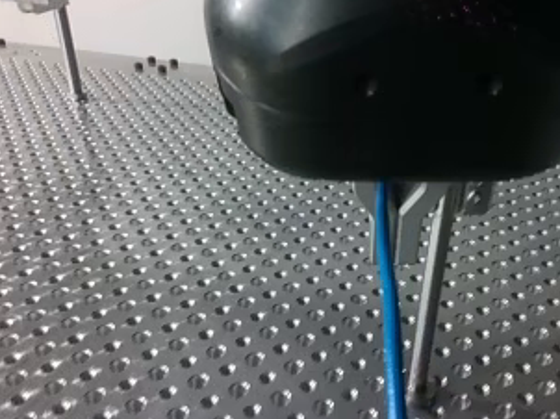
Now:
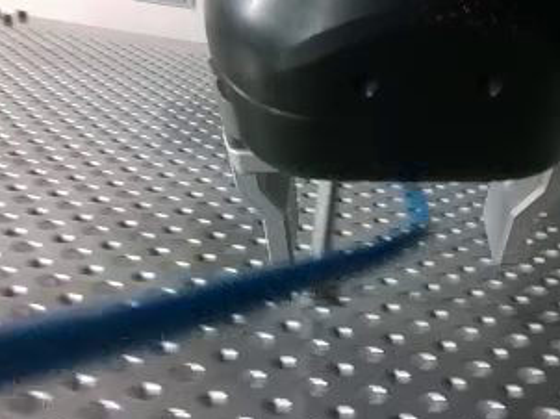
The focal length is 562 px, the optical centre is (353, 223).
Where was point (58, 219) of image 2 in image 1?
[202, 313]
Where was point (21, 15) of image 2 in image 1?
[172, 61]
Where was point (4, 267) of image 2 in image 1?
[162, 368]
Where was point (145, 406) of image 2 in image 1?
out of view
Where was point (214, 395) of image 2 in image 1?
out of view
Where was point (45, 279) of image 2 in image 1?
[192, 381]
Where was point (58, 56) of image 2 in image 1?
[203, 112]
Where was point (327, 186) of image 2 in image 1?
[423, 319]
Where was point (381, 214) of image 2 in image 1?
[483, 302]
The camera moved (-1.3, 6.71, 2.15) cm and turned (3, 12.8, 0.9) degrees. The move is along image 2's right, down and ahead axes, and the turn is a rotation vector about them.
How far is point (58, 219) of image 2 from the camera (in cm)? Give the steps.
Match in image 1: (202, 313)
Lens distortion: small
Without the rotation = (202, 313) rotated by (-3, -12.8, -0.9) degrees = (56, 357)
Disparity in y = 357 − 219 = 138 px
Pixels from centre = 357 − 223 = 134 px
Depth = (focal length × move down − pixels from centre × move ahead) / disparity = (562 × 6.71 − 134 × 2.15) / 138 = (3771.02 − 288.1) / 138 = 3482.92 / 138 = 25.2 cm
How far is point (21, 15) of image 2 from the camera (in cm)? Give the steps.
Match in image 1: (172, 61)
Lens distortion: small
Without the rotation = (172, 61) rotated by (-3, -12.8, -0.9) degrees = (21, 81)
Disparity in y = 81 − 15 = 66 px
Pixels from centre = 81 − 223 = -142 px
Depth = (focal length × move down − pixels from centre × move ahead) / disparity = (562 × 6.71 − (-142) × 2.15) / 66 = (3771.02 − (-305.3)) / 66 = 4076.32 / 66 = 61.8 cm
